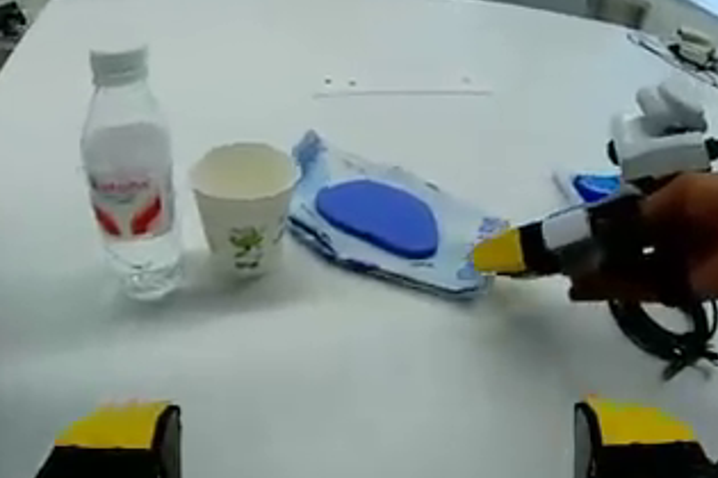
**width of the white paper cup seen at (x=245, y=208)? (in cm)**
About 6.0 centimeters.

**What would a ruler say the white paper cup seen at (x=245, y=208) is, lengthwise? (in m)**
About 0.089 meters.

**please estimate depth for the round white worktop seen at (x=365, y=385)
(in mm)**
About 286 millimeters.

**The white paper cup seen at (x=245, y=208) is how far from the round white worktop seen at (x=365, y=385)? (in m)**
About 0.134 meters.

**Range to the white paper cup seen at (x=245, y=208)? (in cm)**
About 28.8 centimeters.

